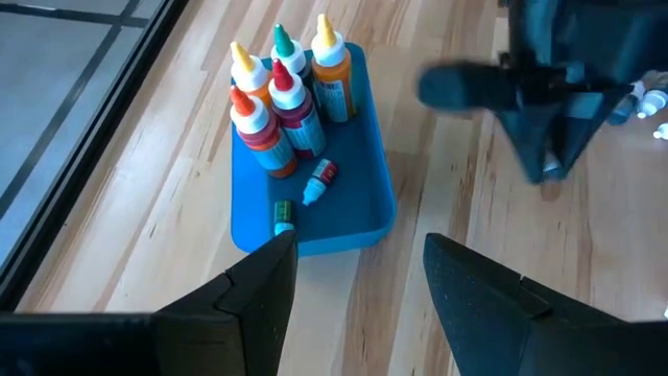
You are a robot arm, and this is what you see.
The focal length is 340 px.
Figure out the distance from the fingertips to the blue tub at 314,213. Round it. 8 inches.
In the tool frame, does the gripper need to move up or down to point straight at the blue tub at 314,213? Down.
